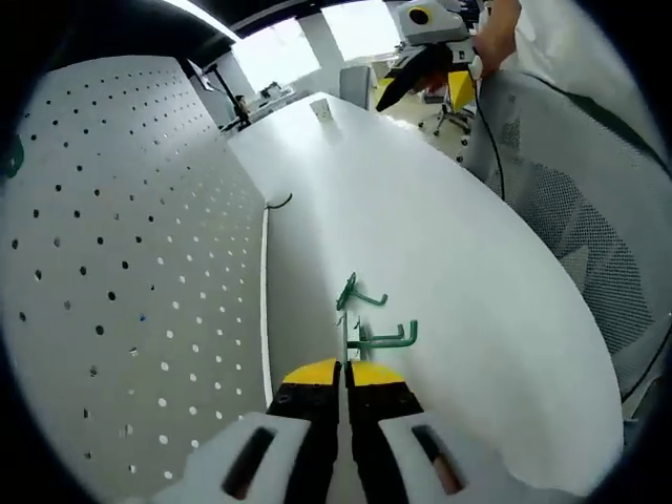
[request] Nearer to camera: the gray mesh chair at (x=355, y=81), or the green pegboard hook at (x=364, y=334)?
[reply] The green pegboard hook, it seems.
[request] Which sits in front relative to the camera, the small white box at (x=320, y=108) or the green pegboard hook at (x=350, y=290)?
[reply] That would be the green pegboard hook.
